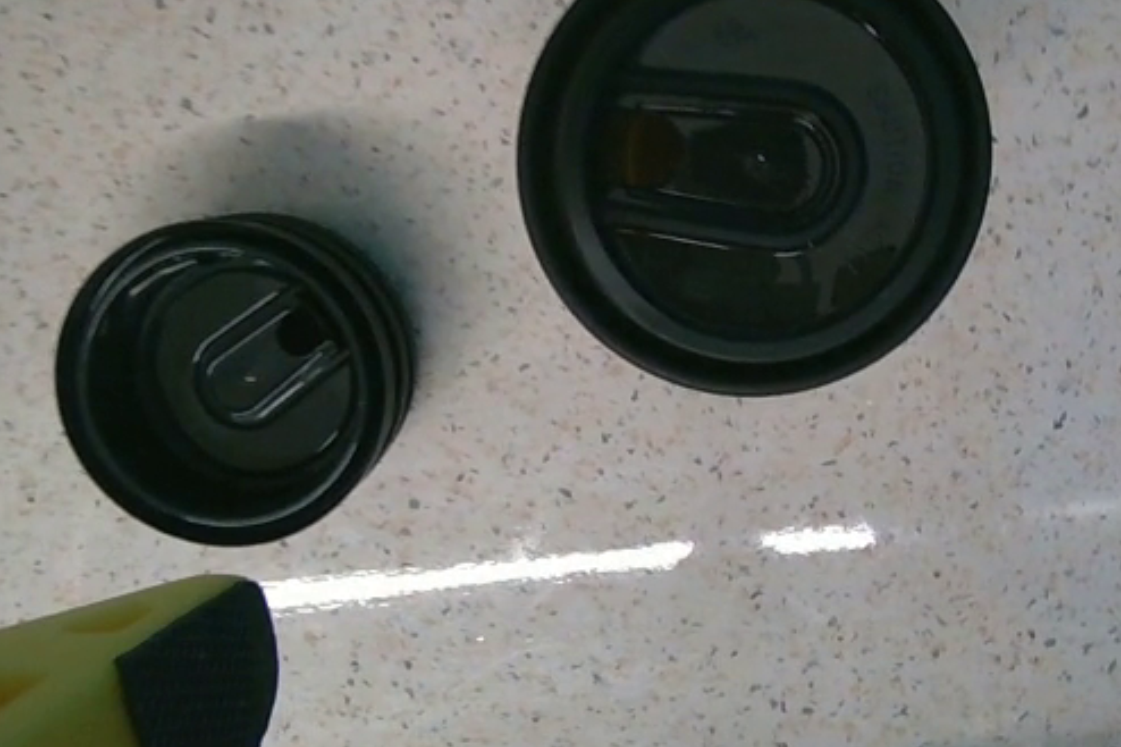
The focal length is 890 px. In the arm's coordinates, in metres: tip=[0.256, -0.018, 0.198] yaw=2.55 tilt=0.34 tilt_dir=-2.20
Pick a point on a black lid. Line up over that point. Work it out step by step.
Black lid: pixel (754, 132)
Where the gripper would land: (692, 328)
Gap right in the picture: about 0.011 m
Gap up in the picture: about 0.053 m
Picture right, in the arm's axes = (cos(yaw), sin(yaw)) = (cos(2.55), sin(2.55)) = (-0.830, 0.558)
Picture up, in the arm's axes = (-sin(yaw), cos(yaw)) = (-0.558, -0.830)
Move = gap right * picture right + gap up * picture up = 0.011 * (-0.830, 0.558) + 0.053 * (-0.558, -0.830) = (-0.039, -0.038) m
New position = tip + move = (0.256, -0.018) + (-0.039, -0.038) = (0.217, -0.056) m
Length of the move = sqrt((-0.039)^2 + (-0.038)^2) = 0.054 m
Lined up to begin with (within 0.02 m)? 0.054 >= 0.02, so no
